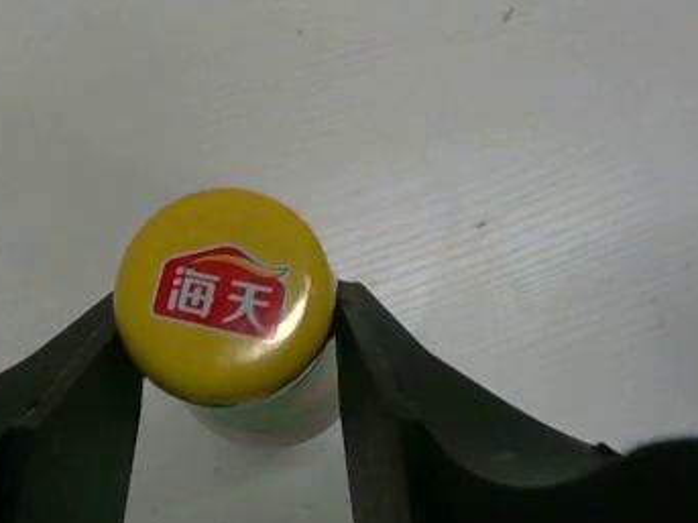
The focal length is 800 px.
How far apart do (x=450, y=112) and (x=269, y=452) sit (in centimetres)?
14.9

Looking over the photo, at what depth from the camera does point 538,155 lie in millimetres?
322

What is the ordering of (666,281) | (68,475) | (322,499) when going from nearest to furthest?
(68,475)
(322,499)
(666,281)

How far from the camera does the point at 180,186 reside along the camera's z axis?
313 millimetres

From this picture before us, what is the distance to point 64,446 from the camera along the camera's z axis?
93mm

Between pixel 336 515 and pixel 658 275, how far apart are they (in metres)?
0.150

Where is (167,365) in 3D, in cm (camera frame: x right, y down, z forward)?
(-2.6, 1.5, 11.5)

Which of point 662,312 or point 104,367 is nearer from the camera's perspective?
point 104,367

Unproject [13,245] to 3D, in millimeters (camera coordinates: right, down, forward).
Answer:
(-133, -6, 305)

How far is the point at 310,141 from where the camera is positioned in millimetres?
318

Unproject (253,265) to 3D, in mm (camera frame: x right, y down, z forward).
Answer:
(-15, 1, 120)

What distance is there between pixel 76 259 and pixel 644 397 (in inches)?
8.62

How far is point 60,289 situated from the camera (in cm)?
30.3

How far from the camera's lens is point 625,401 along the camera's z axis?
1.005 feet

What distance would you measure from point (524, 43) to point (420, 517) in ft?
0.948

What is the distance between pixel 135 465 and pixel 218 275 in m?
0.197

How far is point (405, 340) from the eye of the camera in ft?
0.372

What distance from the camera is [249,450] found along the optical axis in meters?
0.296

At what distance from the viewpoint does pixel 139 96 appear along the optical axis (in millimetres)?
318

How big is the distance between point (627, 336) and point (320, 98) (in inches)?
5.83

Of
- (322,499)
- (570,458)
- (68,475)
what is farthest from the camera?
(322,499)

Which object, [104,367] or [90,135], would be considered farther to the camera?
[90,135]
